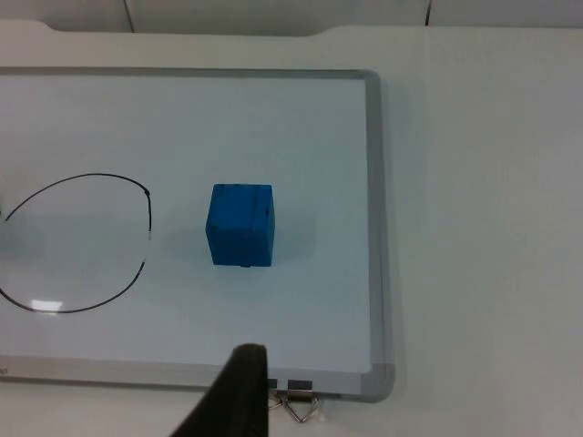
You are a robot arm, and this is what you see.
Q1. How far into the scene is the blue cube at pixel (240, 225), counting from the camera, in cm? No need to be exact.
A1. I'd estimate 43 centimetres.

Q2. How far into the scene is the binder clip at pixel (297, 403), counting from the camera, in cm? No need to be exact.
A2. I'd estimate 40 centimetres.

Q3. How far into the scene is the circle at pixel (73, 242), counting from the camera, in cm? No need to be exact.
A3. I'd estimate 50 centimetres.

